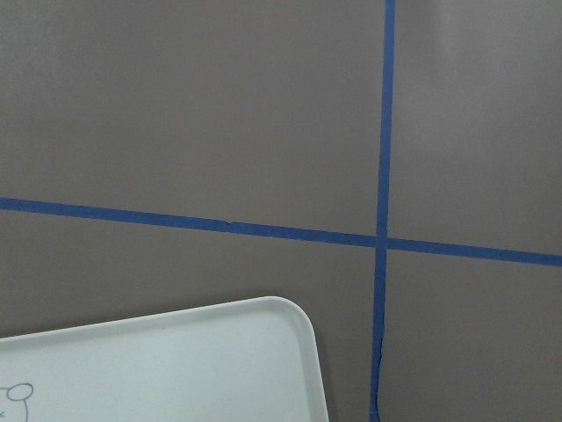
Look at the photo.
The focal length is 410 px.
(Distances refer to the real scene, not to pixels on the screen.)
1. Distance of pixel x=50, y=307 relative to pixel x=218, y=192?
I get 0.161 m.
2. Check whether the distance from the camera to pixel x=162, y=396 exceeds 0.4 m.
no
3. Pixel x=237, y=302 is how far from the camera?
0.327 m or so.
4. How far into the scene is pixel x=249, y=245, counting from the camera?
It's roughly 0.344 m from the lens.
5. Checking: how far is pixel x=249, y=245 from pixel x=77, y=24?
That's roughly 0.261 m.
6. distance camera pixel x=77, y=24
That's 0.377 m.
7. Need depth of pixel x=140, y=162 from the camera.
Close to 0.353 m.
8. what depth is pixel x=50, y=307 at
Depth: 0.322 m.
